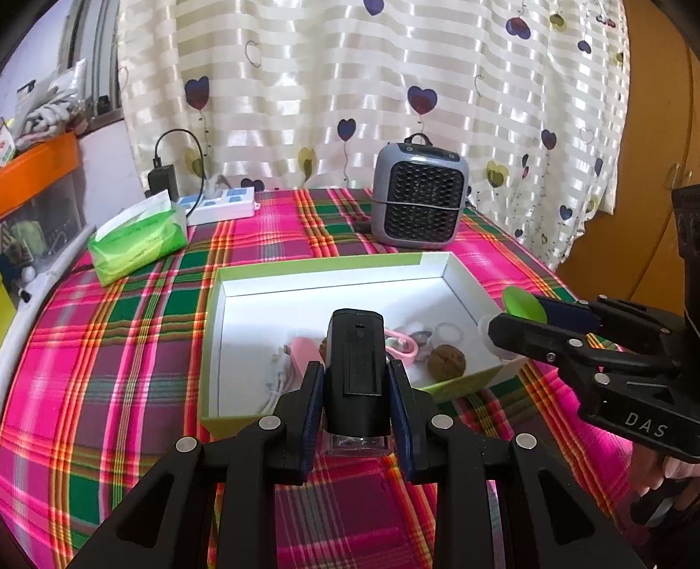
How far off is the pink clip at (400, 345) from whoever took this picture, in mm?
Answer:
Maybe 208mm.
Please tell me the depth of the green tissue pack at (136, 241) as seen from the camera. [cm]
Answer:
The depth is 26.9cm.
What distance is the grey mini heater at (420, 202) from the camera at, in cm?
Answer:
About 31.6cm from the camera.
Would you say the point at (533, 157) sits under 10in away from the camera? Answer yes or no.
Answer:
no
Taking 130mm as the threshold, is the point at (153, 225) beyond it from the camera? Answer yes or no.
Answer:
yes
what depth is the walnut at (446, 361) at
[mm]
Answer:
191mm or so.
